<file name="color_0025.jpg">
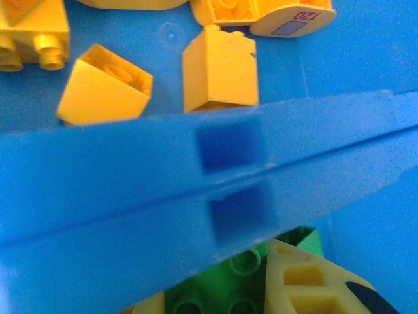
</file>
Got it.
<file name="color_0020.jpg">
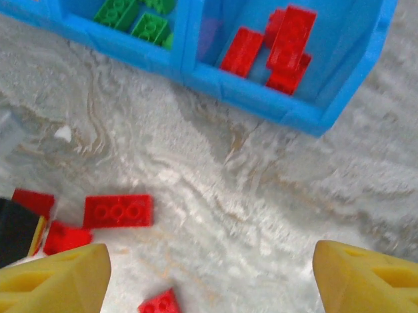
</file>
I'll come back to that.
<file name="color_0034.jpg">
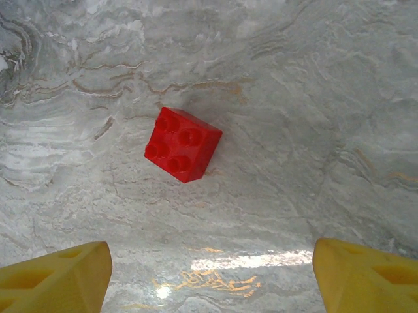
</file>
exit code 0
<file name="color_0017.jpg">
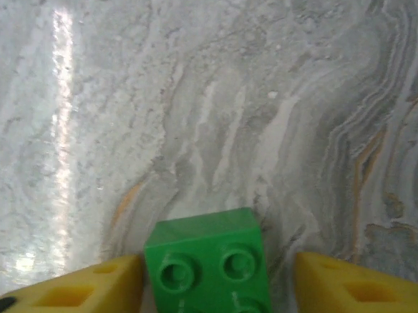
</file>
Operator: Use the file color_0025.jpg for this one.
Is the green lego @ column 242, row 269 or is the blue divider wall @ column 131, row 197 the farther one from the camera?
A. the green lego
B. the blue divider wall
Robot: A.
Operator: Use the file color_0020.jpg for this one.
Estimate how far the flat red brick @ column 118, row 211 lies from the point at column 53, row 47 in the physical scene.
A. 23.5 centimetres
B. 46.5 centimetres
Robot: A.
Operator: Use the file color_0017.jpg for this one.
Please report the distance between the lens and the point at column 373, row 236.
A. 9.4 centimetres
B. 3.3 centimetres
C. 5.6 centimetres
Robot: A.
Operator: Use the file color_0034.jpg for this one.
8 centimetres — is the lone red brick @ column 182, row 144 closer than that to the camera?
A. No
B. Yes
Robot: A.
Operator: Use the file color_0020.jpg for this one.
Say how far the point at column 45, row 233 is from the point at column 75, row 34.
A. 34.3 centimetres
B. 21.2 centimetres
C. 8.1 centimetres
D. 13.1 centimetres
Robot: B.
